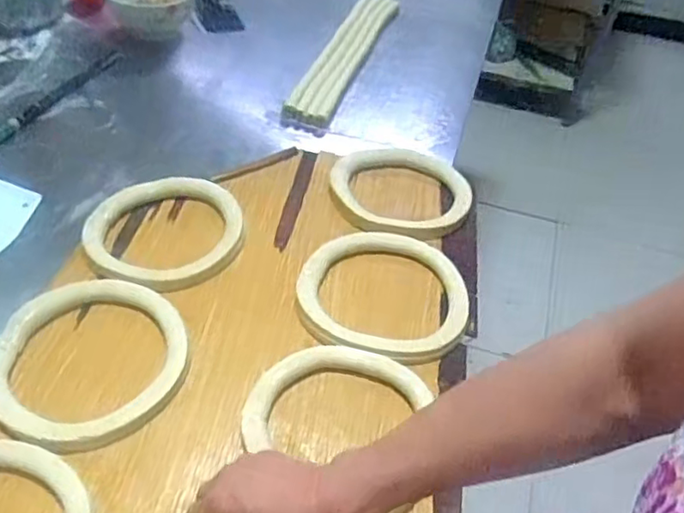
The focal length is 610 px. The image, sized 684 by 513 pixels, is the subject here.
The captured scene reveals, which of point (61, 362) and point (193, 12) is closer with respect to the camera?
point (61, 362)

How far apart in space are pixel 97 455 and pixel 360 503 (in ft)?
0.84

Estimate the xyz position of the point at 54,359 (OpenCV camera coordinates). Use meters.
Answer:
(-0.281, 0.101, 0.592)

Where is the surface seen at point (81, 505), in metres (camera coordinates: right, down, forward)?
(-0.214, 0.206, 0.500)

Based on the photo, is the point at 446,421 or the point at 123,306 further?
the point at 123,306

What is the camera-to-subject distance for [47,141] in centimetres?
83.6

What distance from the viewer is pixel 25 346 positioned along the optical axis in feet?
1.94

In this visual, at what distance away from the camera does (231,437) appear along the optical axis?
0.55 meters

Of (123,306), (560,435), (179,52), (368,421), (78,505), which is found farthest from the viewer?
(179,52)

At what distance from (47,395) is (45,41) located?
0.68 m

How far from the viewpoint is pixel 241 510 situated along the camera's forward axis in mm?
397

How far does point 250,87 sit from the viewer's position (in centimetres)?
115.8

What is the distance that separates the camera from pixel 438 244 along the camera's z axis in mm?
748

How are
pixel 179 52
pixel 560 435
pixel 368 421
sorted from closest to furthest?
pixel 560 435
pixel 368 421
pixel 179 52

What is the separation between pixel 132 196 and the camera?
2.412 ft

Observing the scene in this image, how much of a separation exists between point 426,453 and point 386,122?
73.3cm

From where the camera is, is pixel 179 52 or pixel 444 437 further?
pixel 179 52

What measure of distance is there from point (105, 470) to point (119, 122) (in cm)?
52.2

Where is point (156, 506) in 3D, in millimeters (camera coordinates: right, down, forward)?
(-157, 212, 516)

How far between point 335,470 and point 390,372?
8.30 inches

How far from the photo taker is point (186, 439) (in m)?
0.55

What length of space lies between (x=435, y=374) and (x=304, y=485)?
25.4cm

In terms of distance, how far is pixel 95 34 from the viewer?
3.500ft
